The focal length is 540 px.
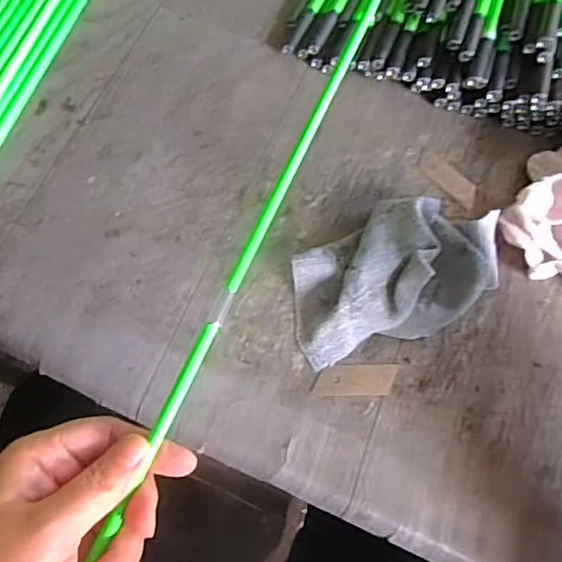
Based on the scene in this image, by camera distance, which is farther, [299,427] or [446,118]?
[446,118]

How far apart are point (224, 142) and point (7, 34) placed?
0.579ft

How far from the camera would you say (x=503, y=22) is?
404 millimetres

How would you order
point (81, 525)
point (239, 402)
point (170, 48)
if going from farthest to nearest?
point (170, 48), point (239, 402), point (81, 525)

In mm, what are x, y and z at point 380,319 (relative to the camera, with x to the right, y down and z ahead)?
(52, 23, 328)

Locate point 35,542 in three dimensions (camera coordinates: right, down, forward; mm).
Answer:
(-89, 96, 176)

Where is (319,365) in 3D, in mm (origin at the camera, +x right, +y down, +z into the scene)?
(18, 50, 320)

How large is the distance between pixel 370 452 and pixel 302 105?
0.235 m

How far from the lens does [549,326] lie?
362 mm

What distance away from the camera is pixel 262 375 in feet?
1.026

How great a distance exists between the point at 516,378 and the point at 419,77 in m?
0.206

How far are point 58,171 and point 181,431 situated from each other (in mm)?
191

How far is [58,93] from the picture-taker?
363 mm

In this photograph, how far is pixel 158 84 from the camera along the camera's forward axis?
0.385 meters

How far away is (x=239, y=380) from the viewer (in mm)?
309

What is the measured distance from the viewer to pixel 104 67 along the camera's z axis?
38.2 cm

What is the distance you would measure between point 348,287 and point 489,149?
15.9 centimetres

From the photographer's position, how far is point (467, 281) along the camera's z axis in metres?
0.343

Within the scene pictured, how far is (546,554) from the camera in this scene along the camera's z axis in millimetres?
307

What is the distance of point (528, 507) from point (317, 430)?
11.6 centimetres

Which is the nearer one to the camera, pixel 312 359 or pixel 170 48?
pixel 312 359

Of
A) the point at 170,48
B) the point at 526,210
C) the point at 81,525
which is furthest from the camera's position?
the point at 170,48

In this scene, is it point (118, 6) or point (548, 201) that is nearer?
point (548, 201)
